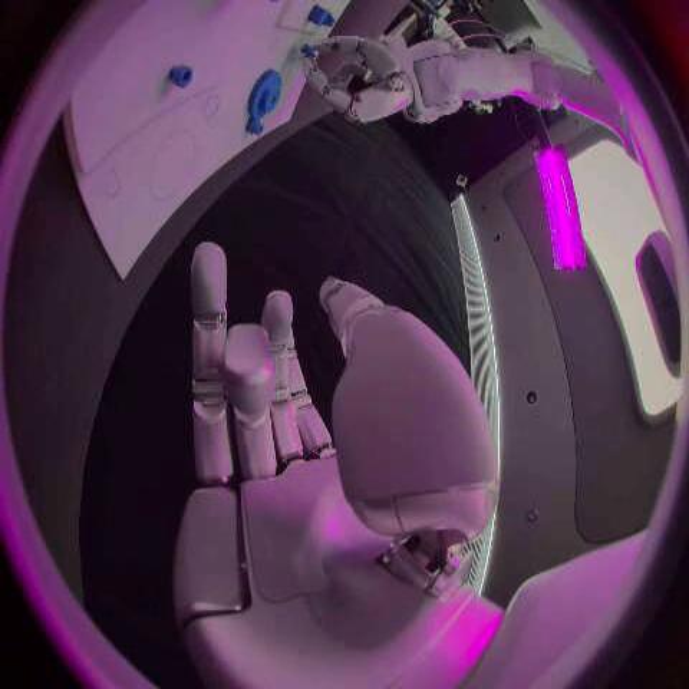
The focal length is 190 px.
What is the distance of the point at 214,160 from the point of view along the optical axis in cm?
17.6

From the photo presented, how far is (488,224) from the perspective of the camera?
6.280 feet

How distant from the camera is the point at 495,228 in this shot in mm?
1797
